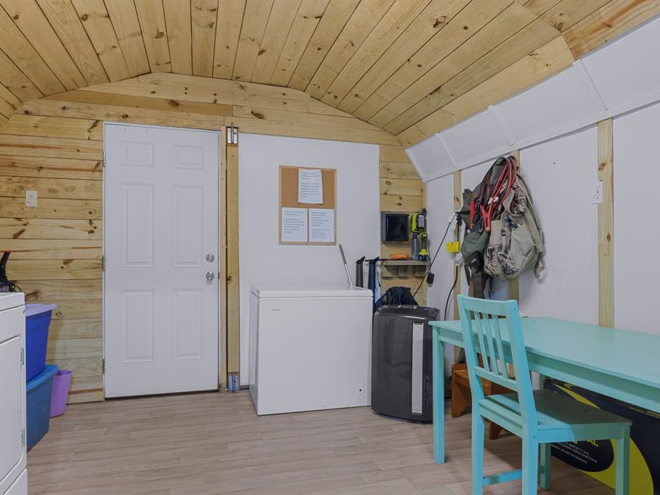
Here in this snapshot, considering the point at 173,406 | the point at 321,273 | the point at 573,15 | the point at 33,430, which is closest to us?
the point at 573,15

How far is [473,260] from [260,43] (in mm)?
1934

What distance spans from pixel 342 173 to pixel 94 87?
198 cm

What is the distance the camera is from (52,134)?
304cm

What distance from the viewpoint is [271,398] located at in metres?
2.89

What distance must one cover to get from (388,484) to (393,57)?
236 cm

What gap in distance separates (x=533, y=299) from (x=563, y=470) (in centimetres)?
93

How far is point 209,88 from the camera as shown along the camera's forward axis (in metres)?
3.35

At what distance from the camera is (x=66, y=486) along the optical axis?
1.99 metres

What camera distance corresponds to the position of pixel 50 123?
3.04 metres

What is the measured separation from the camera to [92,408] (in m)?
2.99

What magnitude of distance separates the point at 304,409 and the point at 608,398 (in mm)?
1768

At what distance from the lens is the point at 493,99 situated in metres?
2.67

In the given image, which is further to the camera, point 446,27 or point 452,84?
point 452,84

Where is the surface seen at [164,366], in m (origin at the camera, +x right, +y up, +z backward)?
(-1.25, -0.89, -3.25)

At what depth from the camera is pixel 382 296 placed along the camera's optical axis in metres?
3.40

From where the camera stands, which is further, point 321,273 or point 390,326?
point 321,273

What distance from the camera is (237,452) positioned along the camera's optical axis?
2355 millimetres

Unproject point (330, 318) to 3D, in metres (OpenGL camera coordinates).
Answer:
(0.00, -0.49, -3.00)

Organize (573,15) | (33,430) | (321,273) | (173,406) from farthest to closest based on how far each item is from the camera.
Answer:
1. (321,273)
2. (173,406)
3. (33,430)
4. (573,15)

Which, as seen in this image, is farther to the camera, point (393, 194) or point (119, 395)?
point (393, 194)

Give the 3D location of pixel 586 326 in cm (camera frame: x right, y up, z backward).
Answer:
(125, -38, -216)

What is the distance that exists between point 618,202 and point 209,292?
268 cm
